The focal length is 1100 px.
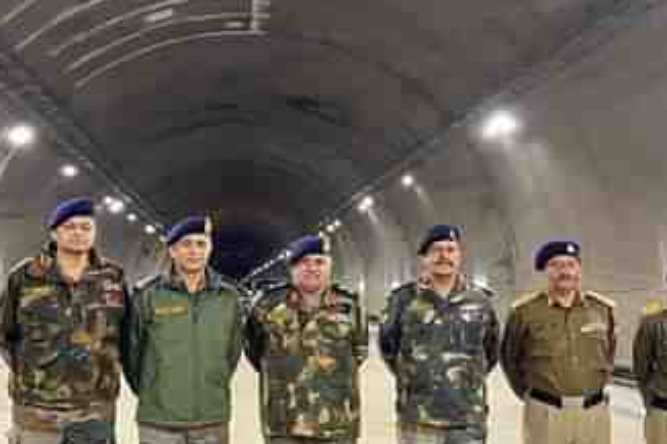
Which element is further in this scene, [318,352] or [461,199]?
[461,199]

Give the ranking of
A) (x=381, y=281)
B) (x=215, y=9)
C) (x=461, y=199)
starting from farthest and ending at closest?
(x=381, y=281) > (x=461, y=199) > (x=215, y=9)

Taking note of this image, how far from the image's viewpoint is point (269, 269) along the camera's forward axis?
61.4 metres

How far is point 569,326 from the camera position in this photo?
5.12 meters

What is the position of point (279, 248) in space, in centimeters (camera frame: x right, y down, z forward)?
(-282, 137, 5690)

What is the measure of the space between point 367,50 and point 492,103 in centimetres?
225

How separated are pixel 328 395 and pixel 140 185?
1074 inches

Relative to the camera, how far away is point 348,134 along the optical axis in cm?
2379

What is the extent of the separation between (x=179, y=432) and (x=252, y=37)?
45.1 feet

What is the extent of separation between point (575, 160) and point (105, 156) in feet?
38.1

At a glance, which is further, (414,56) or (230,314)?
(414,56)

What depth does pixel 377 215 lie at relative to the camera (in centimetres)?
2975

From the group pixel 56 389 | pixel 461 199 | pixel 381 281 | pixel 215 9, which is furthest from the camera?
pixel 381 281

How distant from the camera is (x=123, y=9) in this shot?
14828 millimetres

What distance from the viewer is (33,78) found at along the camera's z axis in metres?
15.0

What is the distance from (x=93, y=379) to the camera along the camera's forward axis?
4.71 meters

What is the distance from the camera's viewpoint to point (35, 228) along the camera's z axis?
75.5 feet

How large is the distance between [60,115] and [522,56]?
25.3 feet

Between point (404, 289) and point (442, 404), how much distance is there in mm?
605

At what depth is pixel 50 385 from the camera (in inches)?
184

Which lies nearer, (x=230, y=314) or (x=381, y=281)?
(x=230, y=314)

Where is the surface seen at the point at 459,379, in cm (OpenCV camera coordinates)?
(57, 71, 501)

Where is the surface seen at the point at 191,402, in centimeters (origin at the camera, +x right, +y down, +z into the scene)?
(-63, 79, 483)
